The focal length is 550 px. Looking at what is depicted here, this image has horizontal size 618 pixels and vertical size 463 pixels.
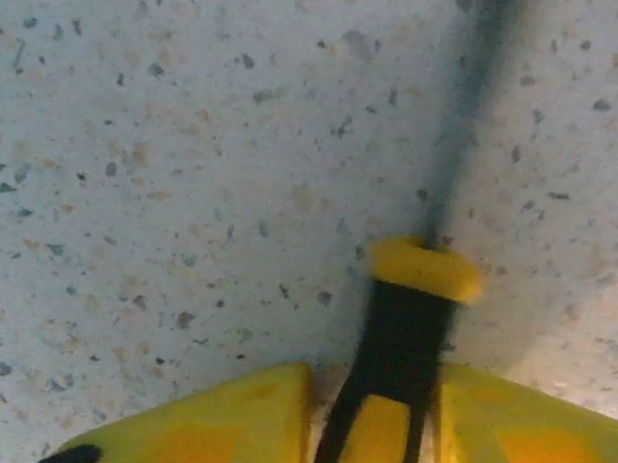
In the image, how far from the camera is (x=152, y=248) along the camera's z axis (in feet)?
0.310

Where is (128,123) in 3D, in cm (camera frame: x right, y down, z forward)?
(-2.9, -1.7, 9.0)

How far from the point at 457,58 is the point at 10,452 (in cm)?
10.5

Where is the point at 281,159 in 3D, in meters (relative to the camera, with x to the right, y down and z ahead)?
(-0.004, -0.012, 0.088)

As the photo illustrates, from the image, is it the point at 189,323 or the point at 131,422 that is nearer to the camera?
the point at 131,422

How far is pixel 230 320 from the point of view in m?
0.096

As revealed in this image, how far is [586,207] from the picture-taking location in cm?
8.2

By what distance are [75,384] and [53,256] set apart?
2.3 cm

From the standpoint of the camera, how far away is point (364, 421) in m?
0.089

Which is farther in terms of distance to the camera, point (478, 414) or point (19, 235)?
point (19, 235)

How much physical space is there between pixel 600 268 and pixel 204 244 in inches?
2.52

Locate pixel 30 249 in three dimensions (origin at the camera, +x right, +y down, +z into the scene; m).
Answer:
(-0.047, 0.003, 0.098)

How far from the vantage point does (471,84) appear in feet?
0.264

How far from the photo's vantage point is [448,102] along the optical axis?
0.082 meters

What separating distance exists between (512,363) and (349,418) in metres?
0.028

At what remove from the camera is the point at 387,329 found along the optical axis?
3.47 inches

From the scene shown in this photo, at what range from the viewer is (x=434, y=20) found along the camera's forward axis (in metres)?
0.079

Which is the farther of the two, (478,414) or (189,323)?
(189,323)

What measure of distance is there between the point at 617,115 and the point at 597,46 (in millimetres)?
11

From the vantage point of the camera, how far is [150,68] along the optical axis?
0.087 meters

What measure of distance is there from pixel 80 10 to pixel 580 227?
0.085 meters
